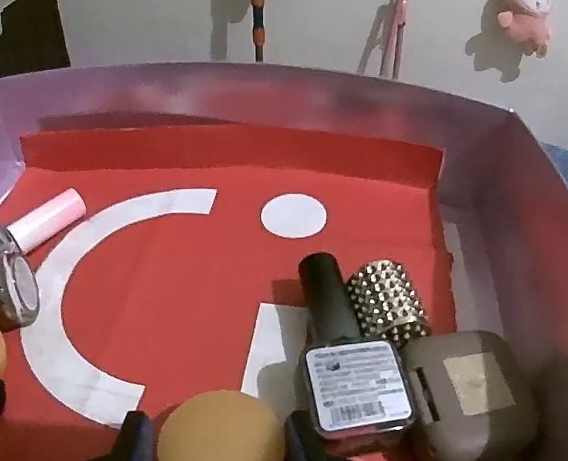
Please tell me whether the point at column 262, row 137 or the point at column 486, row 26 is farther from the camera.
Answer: the point at column 486, row 26
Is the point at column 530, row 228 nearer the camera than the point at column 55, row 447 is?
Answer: nope
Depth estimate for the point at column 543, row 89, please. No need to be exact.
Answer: approx. 113 cm
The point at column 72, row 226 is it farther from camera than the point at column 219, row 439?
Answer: yep
